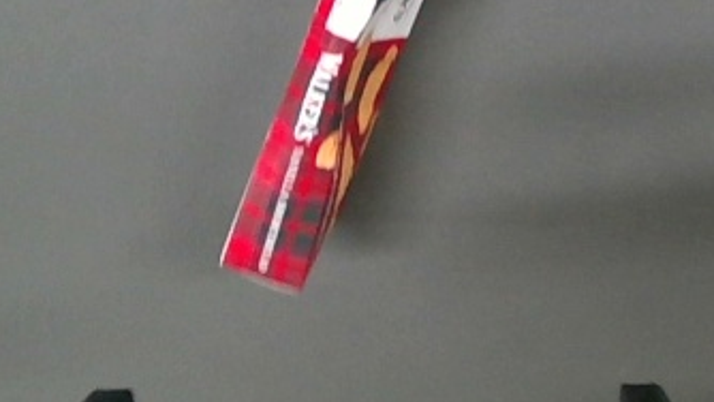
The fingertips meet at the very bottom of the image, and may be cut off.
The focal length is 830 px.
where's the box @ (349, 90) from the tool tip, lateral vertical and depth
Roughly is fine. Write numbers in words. left: three centimetres, up: three centimetres, forward: twenty-four centimetres
